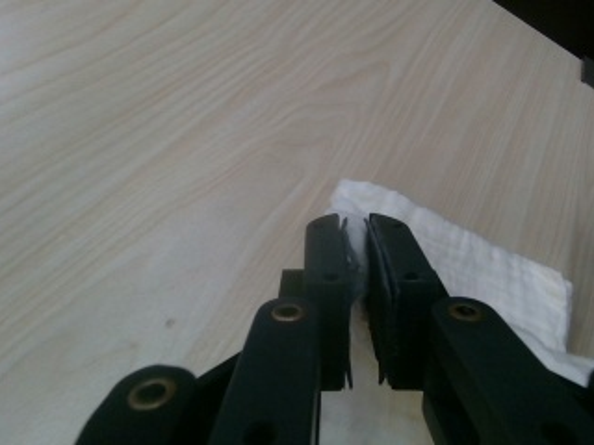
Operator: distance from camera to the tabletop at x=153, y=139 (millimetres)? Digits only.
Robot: 198
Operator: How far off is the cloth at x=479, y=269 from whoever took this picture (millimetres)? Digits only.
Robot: 197
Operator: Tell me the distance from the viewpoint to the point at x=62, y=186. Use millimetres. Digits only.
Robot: 174
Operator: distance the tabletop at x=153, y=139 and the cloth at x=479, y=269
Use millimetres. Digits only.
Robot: 173
